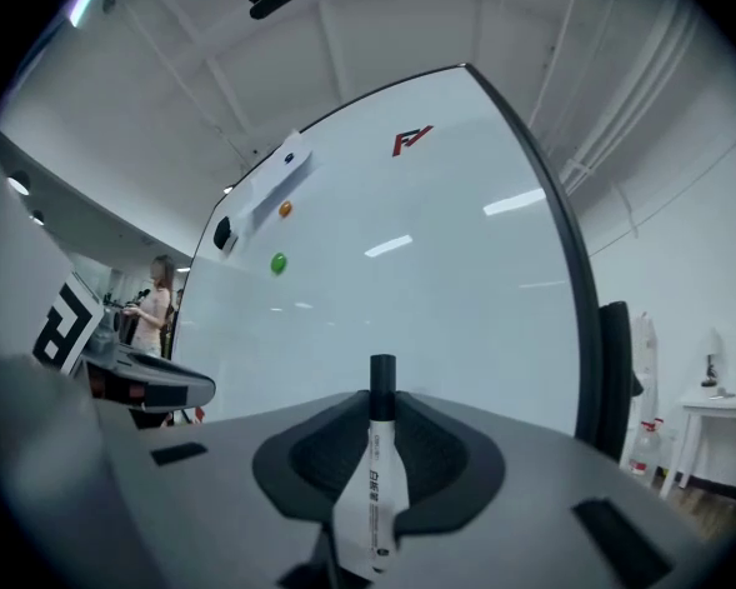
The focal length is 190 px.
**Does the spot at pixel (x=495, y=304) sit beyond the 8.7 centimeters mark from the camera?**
yes

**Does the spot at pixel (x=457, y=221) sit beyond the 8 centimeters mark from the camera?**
yes

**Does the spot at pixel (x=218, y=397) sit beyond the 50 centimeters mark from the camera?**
no

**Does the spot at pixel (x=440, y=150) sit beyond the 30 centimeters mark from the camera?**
no

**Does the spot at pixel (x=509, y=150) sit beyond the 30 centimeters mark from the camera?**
no

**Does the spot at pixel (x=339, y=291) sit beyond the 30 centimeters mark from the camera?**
no

